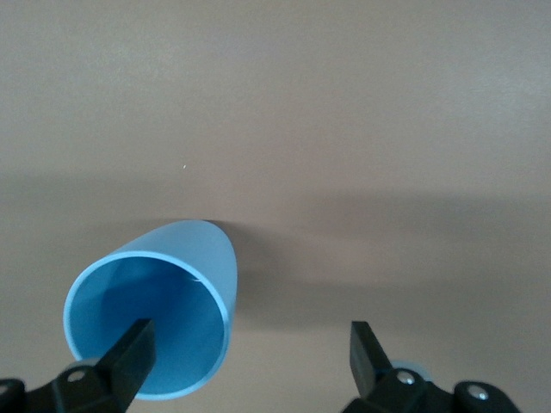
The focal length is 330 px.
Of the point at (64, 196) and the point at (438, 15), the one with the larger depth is the point at (64, 196).
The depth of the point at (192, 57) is 22.5 centimeters.
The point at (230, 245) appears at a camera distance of 24.3 centimeters.
